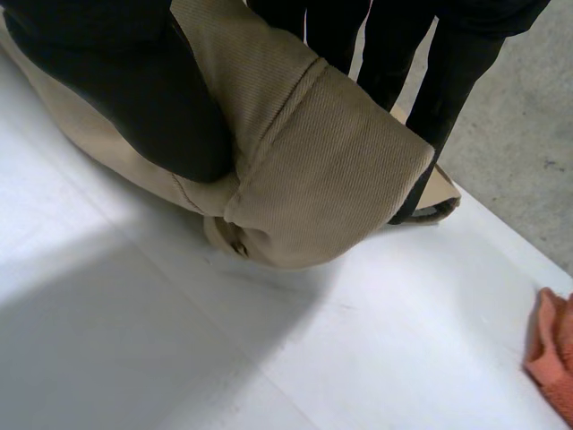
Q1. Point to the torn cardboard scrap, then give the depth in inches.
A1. Torn cardboard scrap not visible

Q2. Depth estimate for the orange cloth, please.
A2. 9.3 inches

